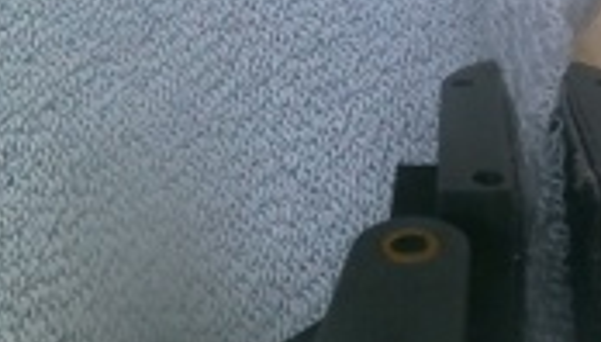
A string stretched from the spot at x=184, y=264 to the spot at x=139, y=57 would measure 35 mm.
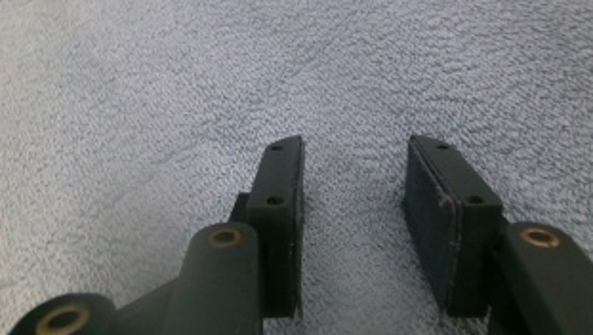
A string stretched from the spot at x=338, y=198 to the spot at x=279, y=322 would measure 36 mm.
